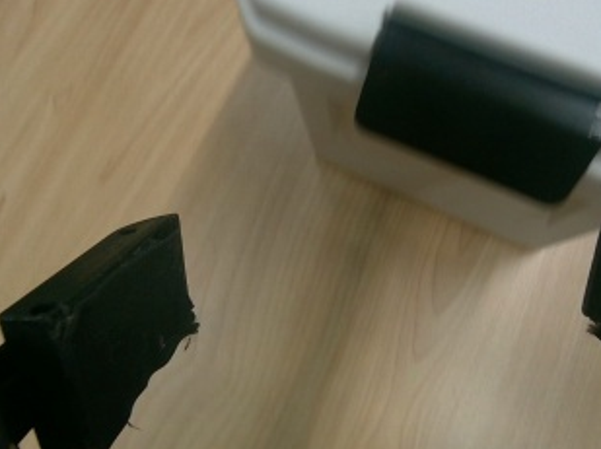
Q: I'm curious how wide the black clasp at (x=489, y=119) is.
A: ~3.5 centimeters
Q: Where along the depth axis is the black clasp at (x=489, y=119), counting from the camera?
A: ~11.8 centimeters
